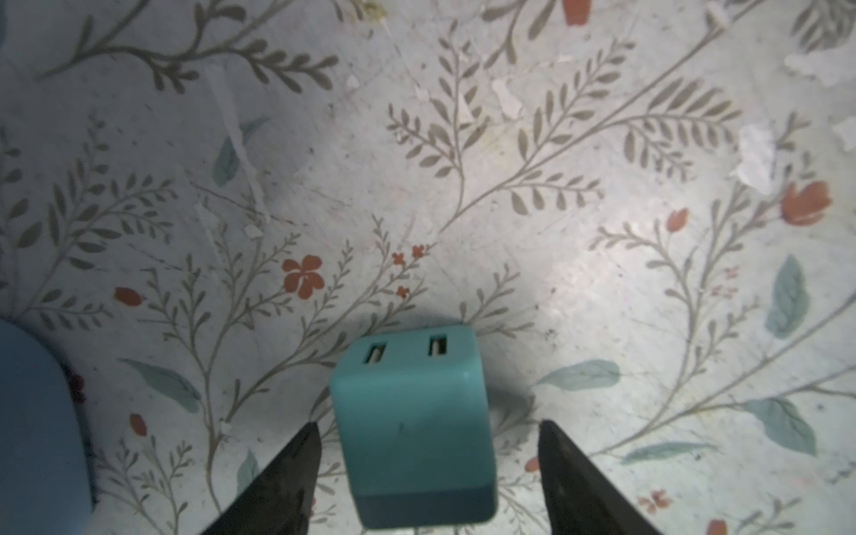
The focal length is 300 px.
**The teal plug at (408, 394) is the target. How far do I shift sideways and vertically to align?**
0.4 cm left, 2.8 cm up.

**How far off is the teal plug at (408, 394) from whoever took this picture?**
Around 7.5 cm.

